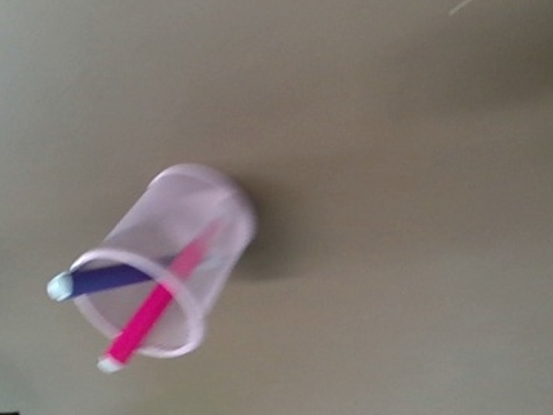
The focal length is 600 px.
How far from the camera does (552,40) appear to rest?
0.926 feet

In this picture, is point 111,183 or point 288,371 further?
point 288,371

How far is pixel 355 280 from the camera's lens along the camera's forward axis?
418 millimetres

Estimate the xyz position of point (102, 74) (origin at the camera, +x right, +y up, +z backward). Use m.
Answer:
(-0.115, 0.087, -0.385)

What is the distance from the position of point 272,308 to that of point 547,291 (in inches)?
7.76

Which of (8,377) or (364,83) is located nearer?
(364,83)

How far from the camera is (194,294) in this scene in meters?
0.342

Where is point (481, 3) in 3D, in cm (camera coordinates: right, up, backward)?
(9.5, 9.5, -28.3)

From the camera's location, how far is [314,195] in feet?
1.266

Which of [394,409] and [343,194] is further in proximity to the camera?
[394,409]

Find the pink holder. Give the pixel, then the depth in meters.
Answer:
(166, 257), 0.344 meters

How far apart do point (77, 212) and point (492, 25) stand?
0.341 meters

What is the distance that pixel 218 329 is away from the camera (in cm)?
51.1

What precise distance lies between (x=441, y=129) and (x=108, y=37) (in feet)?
0.680

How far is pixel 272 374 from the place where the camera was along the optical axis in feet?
1.714

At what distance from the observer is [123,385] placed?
633 millimetres

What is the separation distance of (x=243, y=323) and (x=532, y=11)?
0.319 metres

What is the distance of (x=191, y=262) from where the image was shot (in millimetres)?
353
